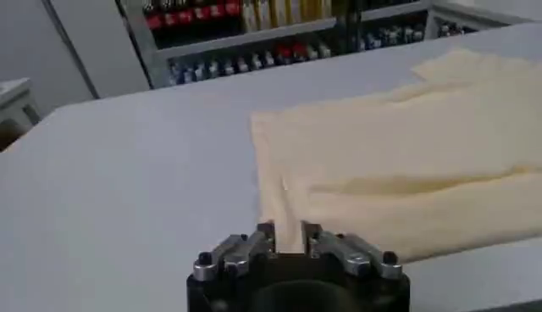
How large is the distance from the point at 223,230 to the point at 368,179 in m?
0.17

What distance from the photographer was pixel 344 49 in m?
1.36

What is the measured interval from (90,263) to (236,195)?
16.6 cm

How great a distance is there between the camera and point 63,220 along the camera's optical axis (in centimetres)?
34.3

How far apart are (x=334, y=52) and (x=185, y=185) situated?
1.31 meters

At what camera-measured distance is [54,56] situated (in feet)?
5.99

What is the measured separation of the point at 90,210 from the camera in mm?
352

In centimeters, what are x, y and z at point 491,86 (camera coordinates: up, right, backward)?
(12.1, 36.5, -46.1)

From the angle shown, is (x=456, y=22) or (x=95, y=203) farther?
(x=456, y=22)

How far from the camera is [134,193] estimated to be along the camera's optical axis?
0.37 m

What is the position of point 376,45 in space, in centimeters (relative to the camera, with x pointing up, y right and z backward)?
(58.7, 53.7, -142.9)

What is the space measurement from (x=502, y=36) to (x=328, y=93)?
0.47 m

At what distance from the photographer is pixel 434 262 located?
0.23 m

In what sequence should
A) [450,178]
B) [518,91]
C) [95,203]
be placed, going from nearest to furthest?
[450,178]
[95,203]
[518,91]

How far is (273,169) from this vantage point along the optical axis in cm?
36.1

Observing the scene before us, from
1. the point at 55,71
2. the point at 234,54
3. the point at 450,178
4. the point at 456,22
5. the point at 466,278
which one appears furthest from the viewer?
the point at 55,71

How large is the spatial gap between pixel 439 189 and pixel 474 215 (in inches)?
1.98

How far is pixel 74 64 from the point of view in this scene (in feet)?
6.10

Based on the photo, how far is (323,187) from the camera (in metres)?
0.32

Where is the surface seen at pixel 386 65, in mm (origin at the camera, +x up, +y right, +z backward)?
(202, 247, -599)

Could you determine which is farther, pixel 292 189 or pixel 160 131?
pixel 160 131

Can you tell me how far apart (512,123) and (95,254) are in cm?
53.7

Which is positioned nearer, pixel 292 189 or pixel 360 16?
pixel 292 189
